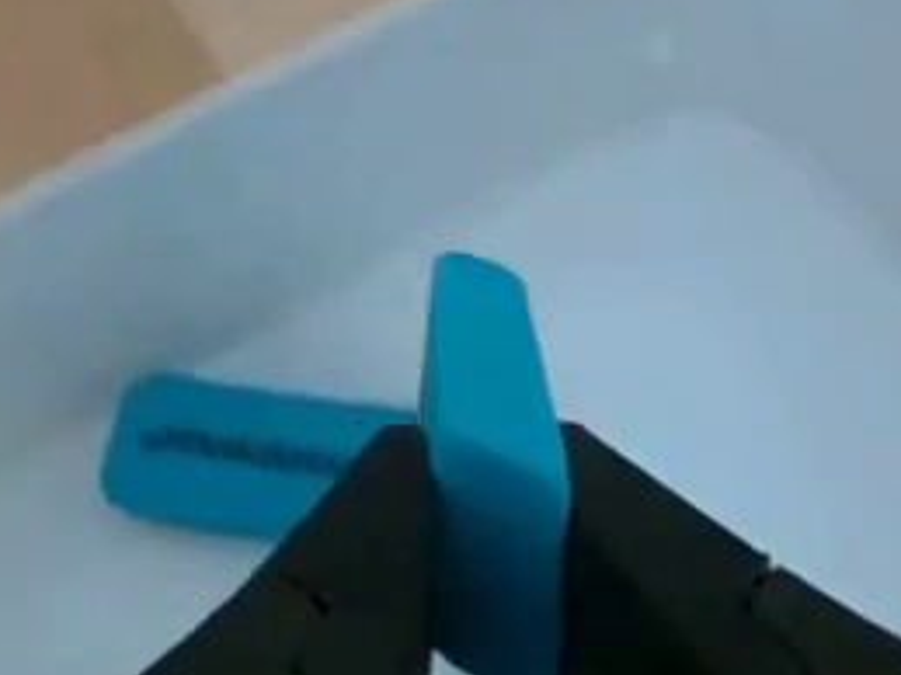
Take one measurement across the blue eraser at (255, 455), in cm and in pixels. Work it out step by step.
Real size ≈ 2.2 cm
Endpoints: (243, 534), (266, 390)
Size in pixels = sqrt((266 - 243)^2 + (534 - 390)^2) = 146 px
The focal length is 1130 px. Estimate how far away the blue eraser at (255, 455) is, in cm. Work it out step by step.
Depth = focal length * real size / size in pixels = 1130 * 2.2 / 146 = 17.0 cm
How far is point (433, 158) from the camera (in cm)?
17.9
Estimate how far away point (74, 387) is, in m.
0.17
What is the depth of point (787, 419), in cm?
17.3
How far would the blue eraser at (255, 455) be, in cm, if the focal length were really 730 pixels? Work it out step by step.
Depth = focal length * real size / size in pixels = 730 * 2.2 / 146 = 11.0 cm
